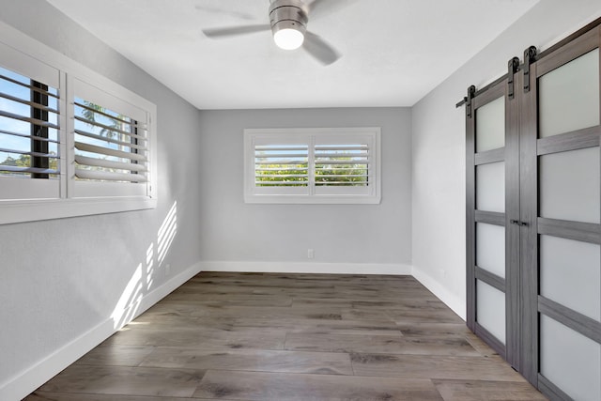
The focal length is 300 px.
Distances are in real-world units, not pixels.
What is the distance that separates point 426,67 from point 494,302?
225 cm

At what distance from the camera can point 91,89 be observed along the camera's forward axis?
2330 mm

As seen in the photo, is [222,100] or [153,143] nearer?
[153,143]

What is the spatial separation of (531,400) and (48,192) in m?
3.29

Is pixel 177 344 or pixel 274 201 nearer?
pixel 177 344

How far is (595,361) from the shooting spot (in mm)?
1514

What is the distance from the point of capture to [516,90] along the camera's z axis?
2.04 metres

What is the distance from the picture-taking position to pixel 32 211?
1.82m

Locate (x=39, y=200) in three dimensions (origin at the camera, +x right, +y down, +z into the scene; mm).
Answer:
(-1650, 0, 1877)

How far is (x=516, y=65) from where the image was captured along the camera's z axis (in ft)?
6.70

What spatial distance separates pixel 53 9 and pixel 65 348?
233 cm

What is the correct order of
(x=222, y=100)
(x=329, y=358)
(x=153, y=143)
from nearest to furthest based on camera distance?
(x=329, y=358), (x=153, y=143), (x=222, y=100)

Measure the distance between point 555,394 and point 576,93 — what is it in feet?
5.64

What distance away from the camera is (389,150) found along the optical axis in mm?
4426

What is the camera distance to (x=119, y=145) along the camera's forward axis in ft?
8.77

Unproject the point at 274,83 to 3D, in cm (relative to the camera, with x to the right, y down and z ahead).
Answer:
(-29, -134, 338)

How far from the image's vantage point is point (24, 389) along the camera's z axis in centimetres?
179

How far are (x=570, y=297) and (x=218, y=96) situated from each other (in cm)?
391

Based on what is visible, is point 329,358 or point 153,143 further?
point 153,143

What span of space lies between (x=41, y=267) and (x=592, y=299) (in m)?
3.20

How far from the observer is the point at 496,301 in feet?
7.64

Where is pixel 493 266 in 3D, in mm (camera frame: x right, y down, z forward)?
(1541, 525, 2367)

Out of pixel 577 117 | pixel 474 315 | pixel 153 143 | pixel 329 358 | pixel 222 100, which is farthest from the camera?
pixel 222 100
